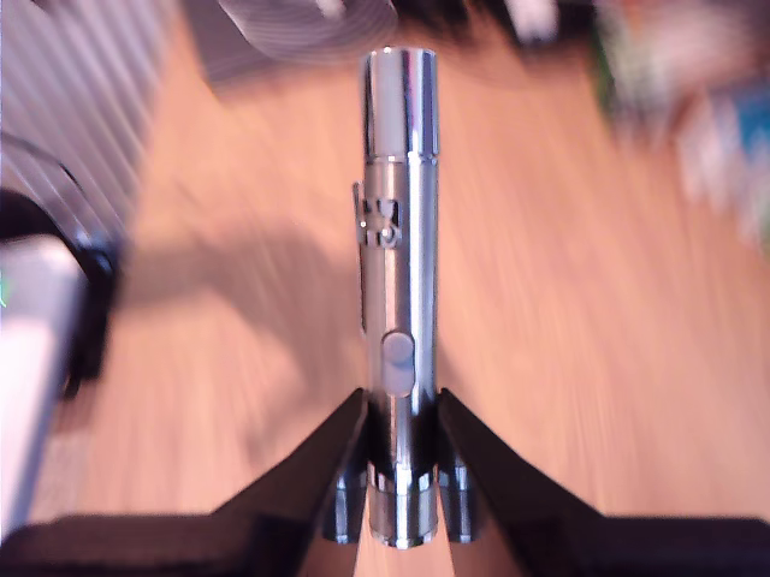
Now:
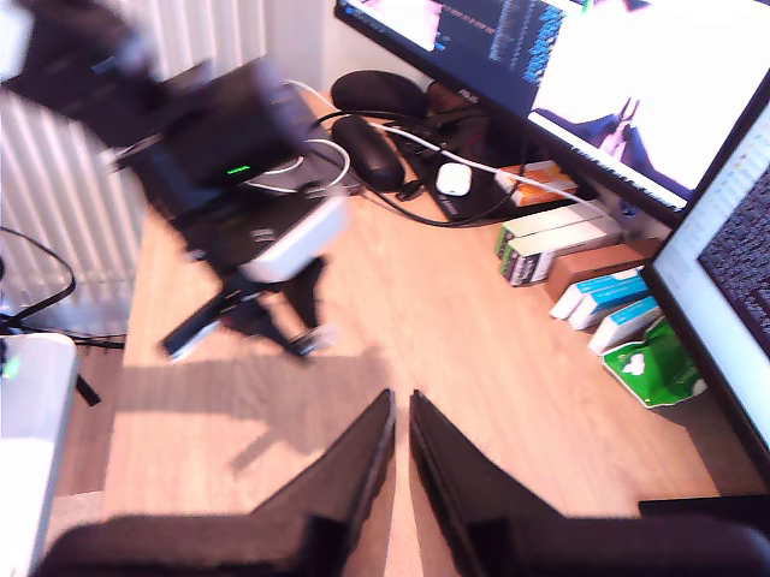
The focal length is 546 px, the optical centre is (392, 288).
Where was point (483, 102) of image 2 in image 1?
out of view
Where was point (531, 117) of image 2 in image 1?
out of view
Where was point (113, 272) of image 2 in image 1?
hidden
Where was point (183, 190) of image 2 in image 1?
out of view
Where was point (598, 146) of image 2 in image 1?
out of view
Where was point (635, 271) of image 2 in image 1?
out of view
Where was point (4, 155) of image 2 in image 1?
[40, 70]
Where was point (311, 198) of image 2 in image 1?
out of view
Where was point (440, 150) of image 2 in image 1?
out of view
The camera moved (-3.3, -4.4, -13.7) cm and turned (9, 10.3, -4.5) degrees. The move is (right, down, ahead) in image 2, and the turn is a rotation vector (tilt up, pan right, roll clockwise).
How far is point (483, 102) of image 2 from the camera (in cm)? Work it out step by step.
Match in image 1: out of view, so can't triangulate
Depth by eye ~ 73.2 cm
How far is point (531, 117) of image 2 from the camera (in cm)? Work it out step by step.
Match in image 1: out of view, so can't triangulate
Depth by eye ~ 68.2 cm
